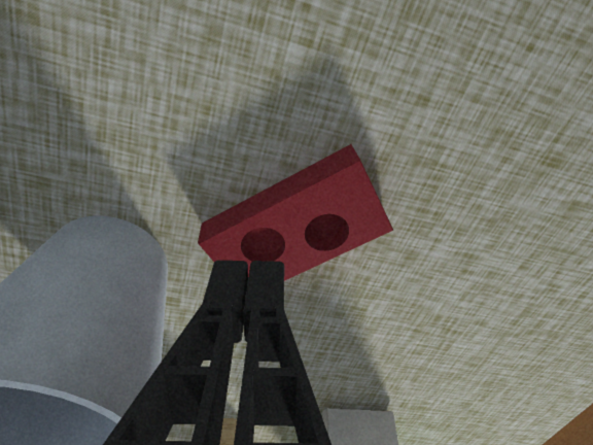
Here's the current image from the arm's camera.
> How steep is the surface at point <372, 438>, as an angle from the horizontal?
roughly 71°
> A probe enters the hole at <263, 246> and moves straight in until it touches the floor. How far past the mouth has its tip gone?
roughly 7 mm
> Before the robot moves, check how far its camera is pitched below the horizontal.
roughly 56°
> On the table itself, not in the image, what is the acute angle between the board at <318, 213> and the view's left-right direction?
roughly 28°
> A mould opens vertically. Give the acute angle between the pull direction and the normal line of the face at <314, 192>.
roughly 0°
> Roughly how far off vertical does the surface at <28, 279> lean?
roughly 7°
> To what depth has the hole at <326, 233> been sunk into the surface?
roughly 10 mm
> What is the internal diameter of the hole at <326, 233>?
roughly 21 mm
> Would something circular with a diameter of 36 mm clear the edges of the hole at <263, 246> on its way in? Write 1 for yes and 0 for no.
0
